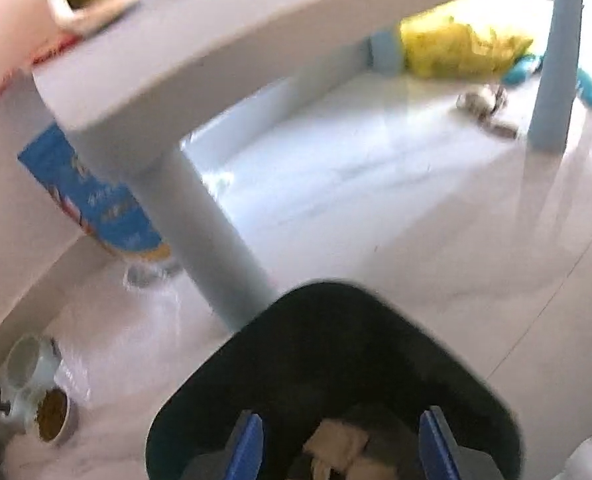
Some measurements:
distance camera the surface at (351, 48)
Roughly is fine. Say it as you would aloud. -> nine hundred forty-two millimetres
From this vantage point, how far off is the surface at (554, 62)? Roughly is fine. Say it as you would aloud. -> five hundred seventy millimetres
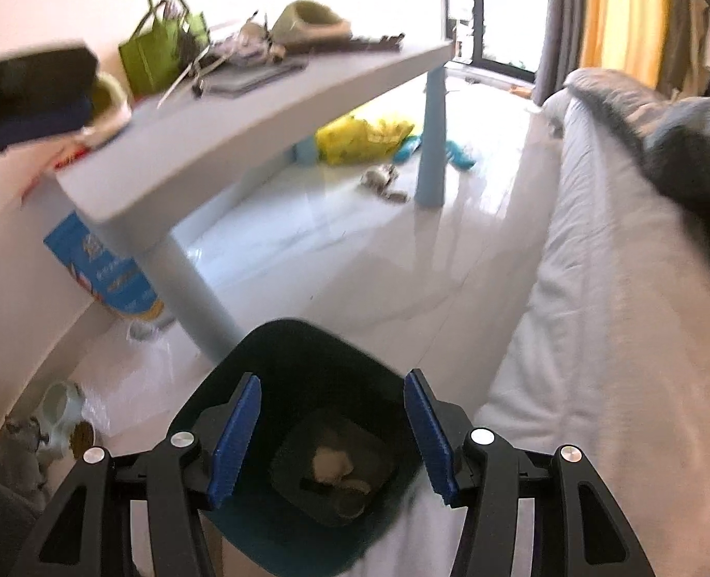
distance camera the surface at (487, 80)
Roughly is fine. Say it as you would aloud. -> one thousand five hundred sixty-four millimetres
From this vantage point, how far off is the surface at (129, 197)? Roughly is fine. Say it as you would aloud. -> two hundred four millimetres
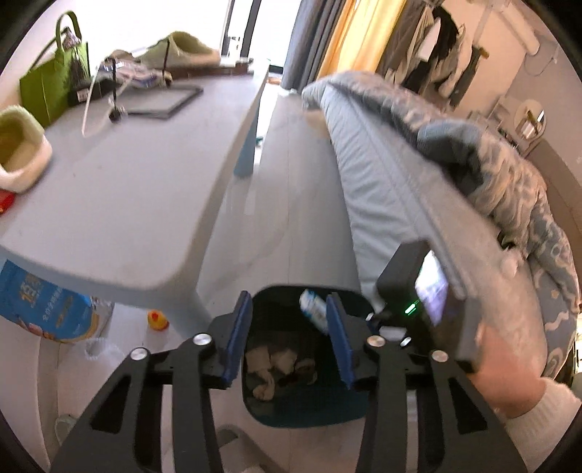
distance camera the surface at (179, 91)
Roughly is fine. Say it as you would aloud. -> two hundred eighty-four millimetres
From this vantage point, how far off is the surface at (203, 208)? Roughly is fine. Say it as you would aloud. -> one hundred seventy-two millimetres
